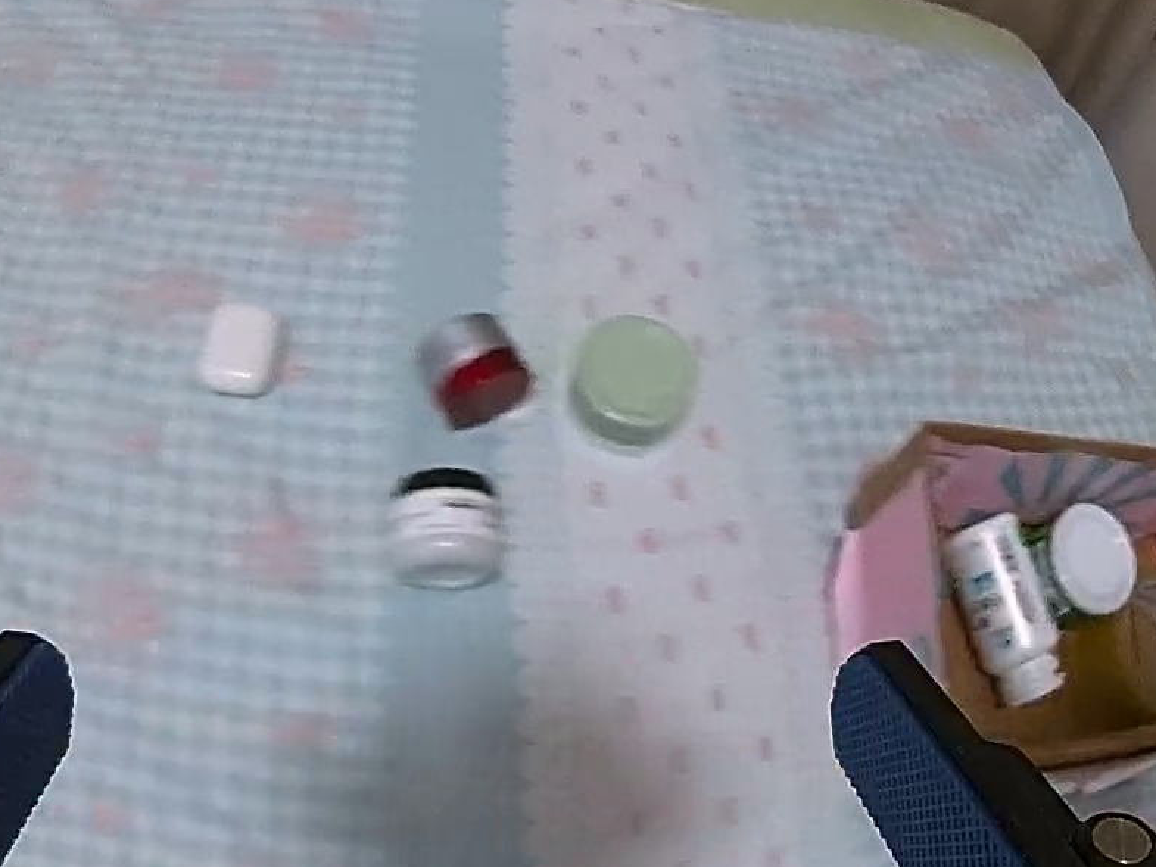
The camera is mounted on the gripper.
Query: To guard the small white jar @ (445, 529) against a sideways collision with the green-lidded jar @ (633, 374), on which side of the small white jar @ (445, 529) should a bumper go, left or right? Return JSON.
Result: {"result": "right"}
Query: Which has fewer pixel columns between it and the image's right edge: the green-lidded jar @ (633, 374) or the small white jar @ (445, 529)? Return JSON.
Result: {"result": "the green-lidded jar"}
Query: Turn the image a quarter turn counterclockwise. Which of the small white jar @ (445, 529) or the green-lidded jar @ (633, 374) would then be further right? Return JSON.
Result: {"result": "the small white jar"}
Query: Which half of the photo could be discarded by mistake without losing the white case @ (239, 349), right or left? Return JSON.
Result: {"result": "right"}
